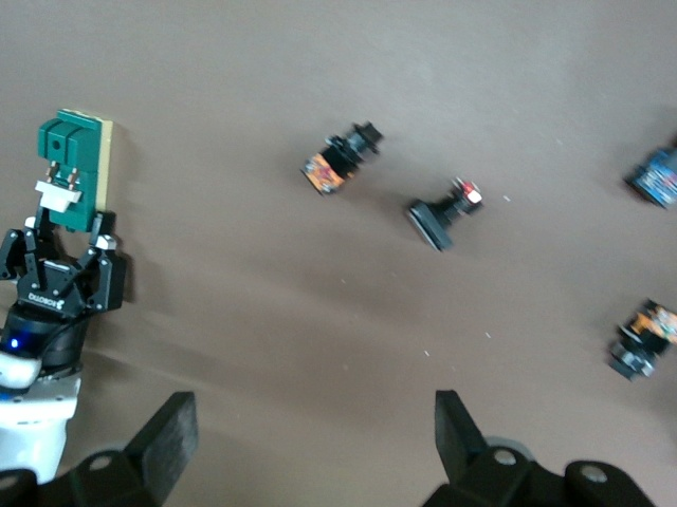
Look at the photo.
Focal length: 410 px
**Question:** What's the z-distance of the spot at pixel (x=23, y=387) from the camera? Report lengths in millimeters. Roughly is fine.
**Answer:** About 373 mm

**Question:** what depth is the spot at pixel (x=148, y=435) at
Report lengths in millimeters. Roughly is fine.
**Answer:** About 121 mm

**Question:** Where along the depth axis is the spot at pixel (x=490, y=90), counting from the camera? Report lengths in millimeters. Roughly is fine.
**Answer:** About 363 mm

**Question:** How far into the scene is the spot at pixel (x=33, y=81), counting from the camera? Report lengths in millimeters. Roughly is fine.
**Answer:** About 424 mm

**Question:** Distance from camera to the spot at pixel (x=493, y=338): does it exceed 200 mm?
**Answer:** Yes

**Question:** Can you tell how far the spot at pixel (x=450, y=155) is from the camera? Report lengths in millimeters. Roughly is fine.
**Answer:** About 384 mm

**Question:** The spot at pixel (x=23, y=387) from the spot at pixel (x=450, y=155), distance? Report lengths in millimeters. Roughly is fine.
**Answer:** About 450 mm

